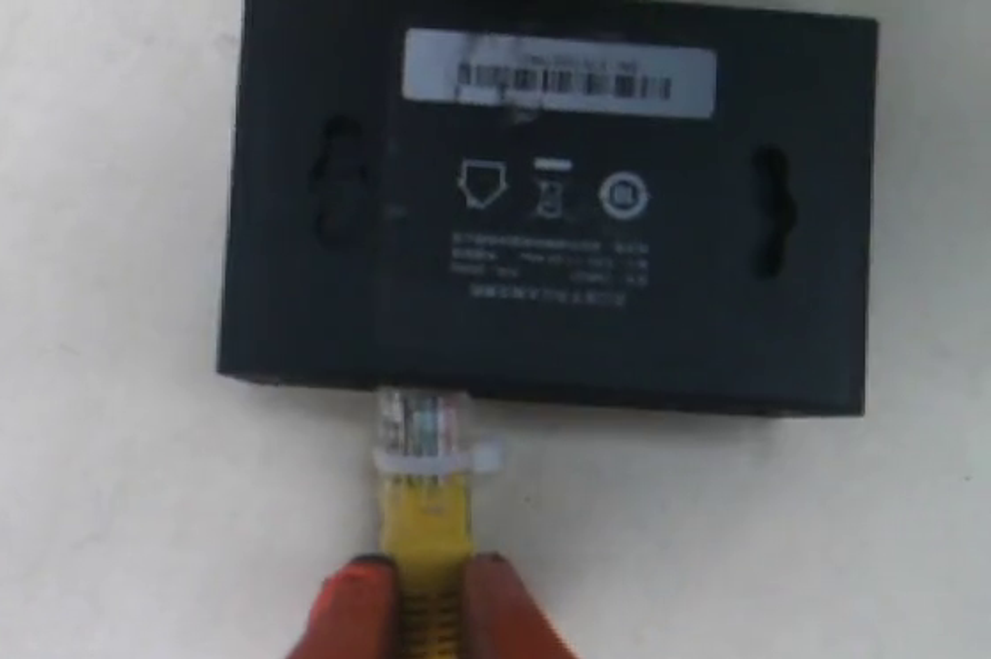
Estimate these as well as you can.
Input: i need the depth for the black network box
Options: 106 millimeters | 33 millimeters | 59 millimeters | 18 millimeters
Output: 106 millimeters
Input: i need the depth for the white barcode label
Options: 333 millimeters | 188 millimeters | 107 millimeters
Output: 107 millimeters
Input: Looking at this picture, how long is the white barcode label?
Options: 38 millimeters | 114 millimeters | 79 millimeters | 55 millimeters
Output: 38 millimeters
